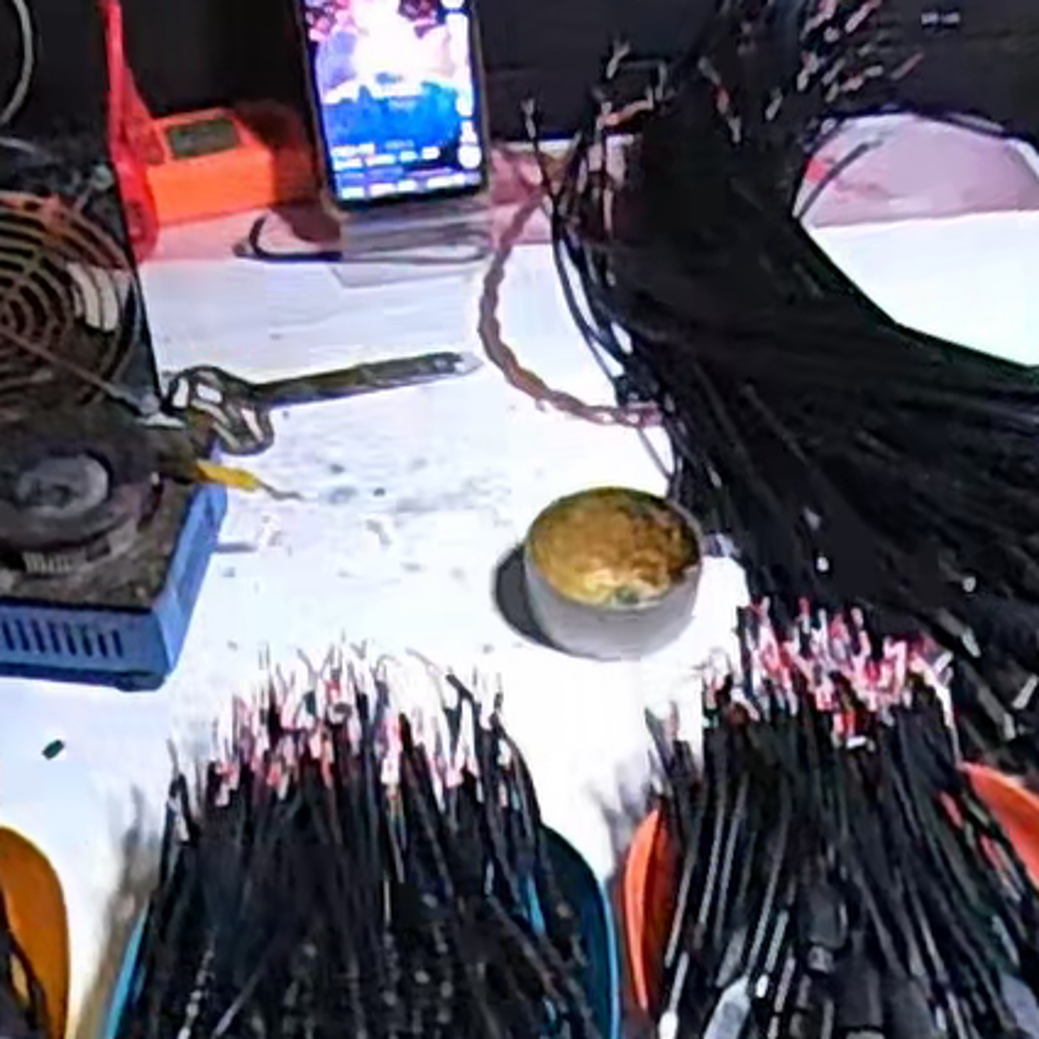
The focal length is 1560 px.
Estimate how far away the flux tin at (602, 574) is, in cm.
57.5
